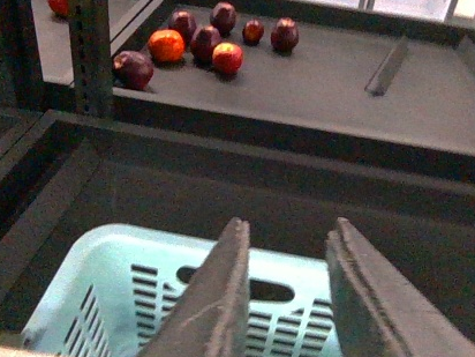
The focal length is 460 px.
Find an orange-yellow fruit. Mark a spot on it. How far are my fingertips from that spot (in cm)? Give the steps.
Where the fingertips would meet: at (285, 229), depth ≈ 10.2 cm
Orange-yellow fruit: at (165, 42), depth ≈ 114.4 cm
Ahead = object depth − fingertip depth = 114.4 − 10.2 = 104.2 cm
Right of the fingertips ≈ -20.7 cm
Down from the fingertips ≈ -24.6 cm
Distance = √(ahead² + right² + down²) = √(104.2² + (-20.7)² + (-24.6)²) = 109.0 cm
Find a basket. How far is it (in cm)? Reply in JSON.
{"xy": [119, 283], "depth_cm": 43.8}
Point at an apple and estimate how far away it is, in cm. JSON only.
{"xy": [224, 17], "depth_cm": 130.0}
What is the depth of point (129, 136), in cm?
76.0
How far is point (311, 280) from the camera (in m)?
0.400
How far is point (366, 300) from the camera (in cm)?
7.4
